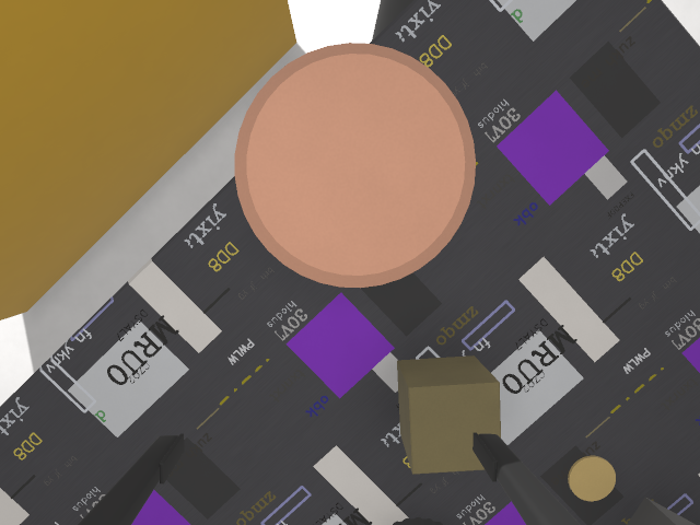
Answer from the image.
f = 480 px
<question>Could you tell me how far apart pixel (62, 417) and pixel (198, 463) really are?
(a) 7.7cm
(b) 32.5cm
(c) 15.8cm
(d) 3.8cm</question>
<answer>(a)</answer>
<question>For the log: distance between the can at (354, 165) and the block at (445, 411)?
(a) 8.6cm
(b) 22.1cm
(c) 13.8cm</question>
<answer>(c)</answer>
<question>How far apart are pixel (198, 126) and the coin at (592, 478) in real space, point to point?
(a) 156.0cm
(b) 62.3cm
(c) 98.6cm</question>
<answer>(c)</answer>
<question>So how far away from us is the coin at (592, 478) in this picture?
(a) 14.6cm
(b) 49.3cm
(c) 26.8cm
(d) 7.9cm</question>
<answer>(c)</answer>
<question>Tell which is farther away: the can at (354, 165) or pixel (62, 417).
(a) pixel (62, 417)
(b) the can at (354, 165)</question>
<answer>(a)</answer>
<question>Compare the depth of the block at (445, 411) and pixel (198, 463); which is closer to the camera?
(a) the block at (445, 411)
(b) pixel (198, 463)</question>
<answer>(a)</answer>
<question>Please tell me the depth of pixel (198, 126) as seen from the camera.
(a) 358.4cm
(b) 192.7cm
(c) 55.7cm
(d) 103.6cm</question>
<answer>(d)</answer>
